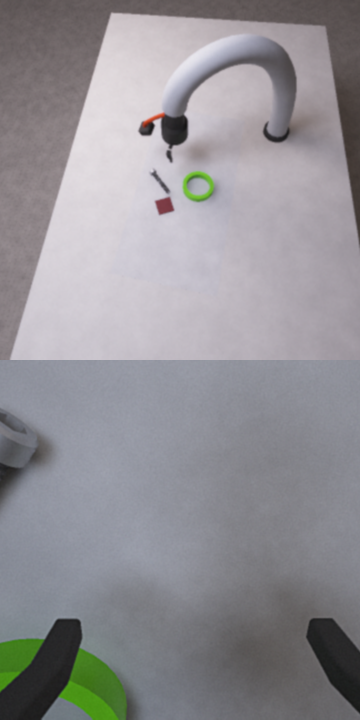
From where the picture was taken, the surface at (179, 556) is about 17.6 centimetres away.
Checking the surface at (86, 688) against the surface at (289, 404), the farther from the camera turns out to be the surface at (86, 688).
The estimated depth of the surface at (173, 615) from the camera is 19.1 centimetres.
Measured from the camera, the surface at (273, 400) is 15.0 centimetres away.
Of the surface at (350, 418) and the surface at (159, 656), the one farther from the camera is the surface at (159, 656).
